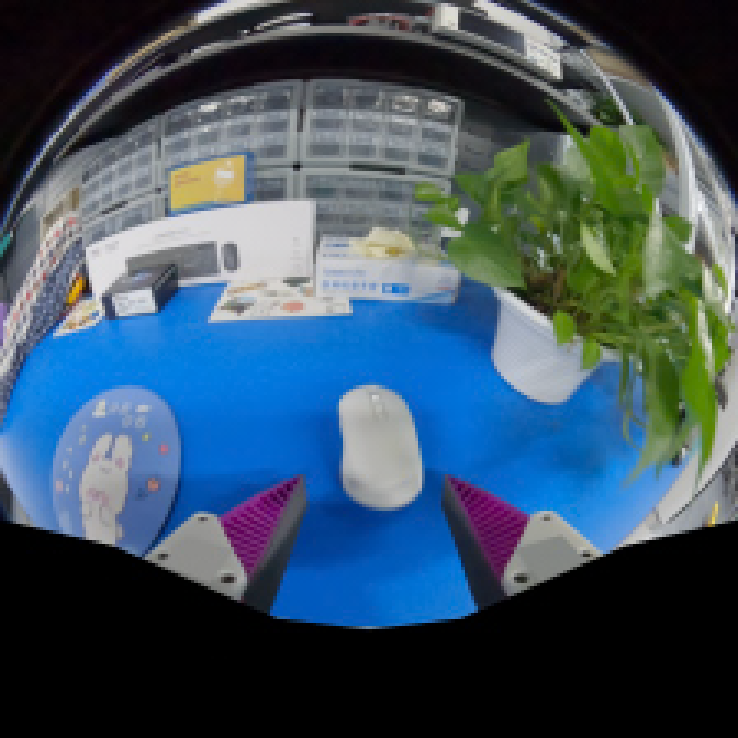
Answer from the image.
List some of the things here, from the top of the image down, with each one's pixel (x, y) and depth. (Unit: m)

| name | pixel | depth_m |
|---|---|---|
| yellow box | [228, 179] | 0.337 |
| clear plastic drawer cabinet | [268, 186] | 0.408 |
| clear plastic drawer cabinet | [350, 202] | 0.459 |
| white keyboard box | [271, 238] | 0.417 |
| blue and white tissue box | [340, 271] | 0.399 |
| small black box | [149, 288] | 0.340 |
| sticker sheet | [284, 298] | 0.417 |
| white computer mouse | [383, 469] | 0.196 |

